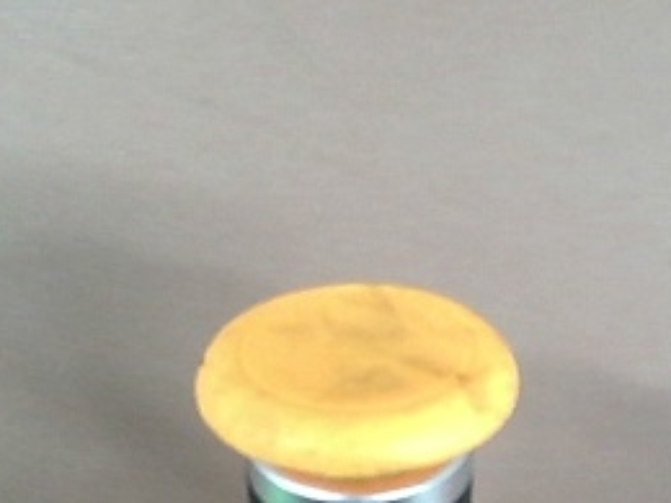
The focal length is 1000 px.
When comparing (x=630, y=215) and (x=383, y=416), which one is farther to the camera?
(x=630, y=215)

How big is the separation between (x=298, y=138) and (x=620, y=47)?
0.237 ft

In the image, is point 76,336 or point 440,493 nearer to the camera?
point 440,493

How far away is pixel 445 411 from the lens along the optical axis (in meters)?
0.108

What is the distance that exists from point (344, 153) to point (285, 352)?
0.111 meters

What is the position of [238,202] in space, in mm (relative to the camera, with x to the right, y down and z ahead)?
(-21, -10, 226)

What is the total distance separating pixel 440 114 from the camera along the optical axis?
0.729 feet

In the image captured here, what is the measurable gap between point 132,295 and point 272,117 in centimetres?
5.0

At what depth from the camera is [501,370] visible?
0.378ft

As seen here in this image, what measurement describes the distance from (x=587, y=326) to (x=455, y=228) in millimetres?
37

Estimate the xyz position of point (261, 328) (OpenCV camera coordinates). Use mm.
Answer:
(-9, 10, 123)

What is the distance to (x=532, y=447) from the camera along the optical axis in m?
0.222

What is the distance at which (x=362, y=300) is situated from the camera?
5.05 inches

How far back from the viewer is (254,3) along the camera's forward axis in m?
0.224

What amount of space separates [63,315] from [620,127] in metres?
0.130

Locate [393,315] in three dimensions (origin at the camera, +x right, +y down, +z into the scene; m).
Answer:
(0.007, 0.008, 0.124)

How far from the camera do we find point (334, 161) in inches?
8.82

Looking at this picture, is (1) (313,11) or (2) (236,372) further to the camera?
(1) (313,11)

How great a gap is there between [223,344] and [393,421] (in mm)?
25

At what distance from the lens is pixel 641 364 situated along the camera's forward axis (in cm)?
22.0

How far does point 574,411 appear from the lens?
0.222 metres
